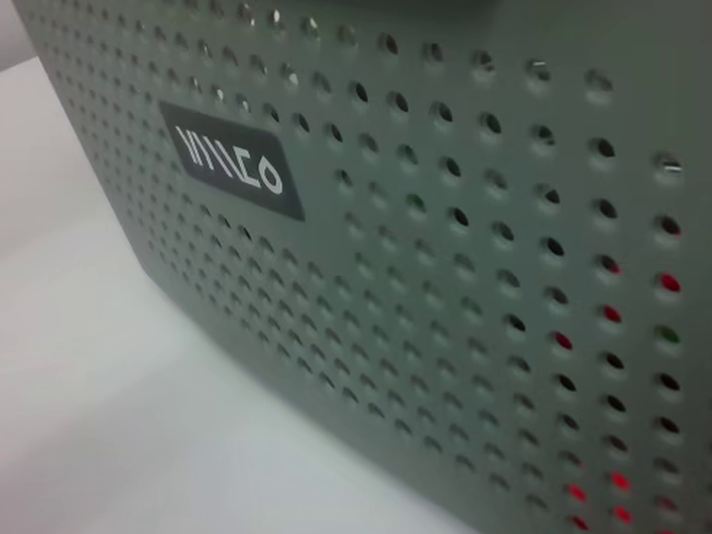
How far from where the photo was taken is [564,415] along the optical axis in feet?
0.555

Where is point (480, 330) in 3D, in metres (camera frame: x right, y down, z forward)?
(0.024, 0.012, 0.171)

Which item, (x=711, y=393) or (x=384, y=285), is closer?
(x=711, y=393)

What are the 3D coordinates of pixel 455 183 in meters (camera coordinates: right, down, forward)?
(0.017, -0.014, 0.152)

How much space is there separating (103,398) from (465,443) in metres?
0.164

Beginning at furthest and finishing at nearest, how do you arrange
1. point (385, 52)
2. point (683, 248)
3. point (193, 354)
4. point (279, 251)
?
point (193, 354)
point (279, 251)
point (385, 52)
point (683, 248)

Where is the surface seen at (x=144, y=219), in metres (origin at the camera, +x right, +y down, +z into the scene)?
(-0.072, -0.016, 0.304)

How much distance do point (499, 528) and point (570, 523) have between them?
3.1 centimetres

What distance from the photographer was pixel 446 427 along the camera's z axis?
20.4 cm

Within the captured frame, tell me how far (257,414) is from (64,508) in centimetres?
6.6

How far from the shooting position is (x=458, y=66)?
0.135m

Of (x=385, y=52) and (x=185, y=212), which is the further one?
(x=185, y=212)

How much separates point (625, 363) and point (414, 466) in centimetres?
9.7

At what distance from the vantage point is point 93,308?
1.204 ft

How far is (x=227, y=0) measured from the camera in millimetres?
170

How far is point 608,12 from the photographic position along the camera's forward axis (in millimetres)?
111

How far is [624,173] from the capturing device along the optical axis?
0.124 meters

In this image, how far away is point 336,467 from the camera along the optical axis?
26.7 centimetres

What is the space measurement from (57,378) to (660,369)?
0.829ft

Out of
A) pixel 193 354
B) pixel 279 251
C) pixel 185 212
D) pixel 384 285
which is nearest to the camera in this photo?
pixel 384 285

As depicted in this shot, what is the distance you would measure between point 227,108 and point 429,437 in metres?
0.091

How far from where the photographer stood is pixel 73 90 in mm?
285

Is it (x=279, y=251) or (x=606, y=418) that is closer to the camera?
(x=606, y=418)
